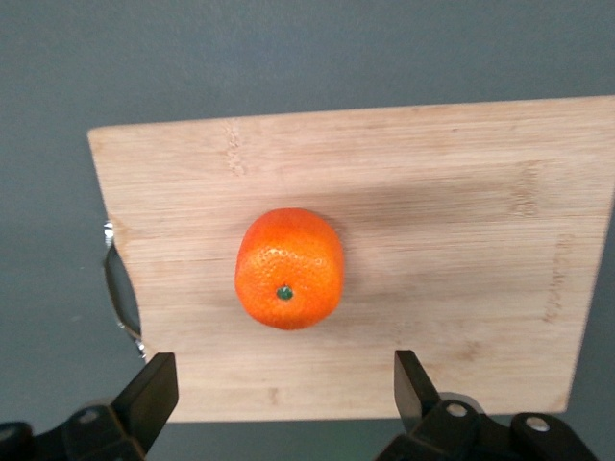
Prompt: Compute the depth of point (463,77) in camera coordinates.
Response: 227 mm

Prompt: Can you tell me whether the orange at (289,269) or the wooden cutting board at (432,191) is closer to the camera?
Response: The orange

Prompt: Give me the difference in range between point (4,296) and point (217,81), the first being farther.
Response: 55 mm

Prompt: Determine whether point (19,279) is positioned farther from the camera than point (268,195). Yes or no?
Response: Yes

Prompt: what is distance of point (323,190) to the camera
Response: 239 mm

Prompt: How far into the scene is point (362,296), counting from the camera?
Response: 265 mm

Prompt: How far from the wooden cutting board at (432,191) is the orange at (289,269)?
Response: 107 mm

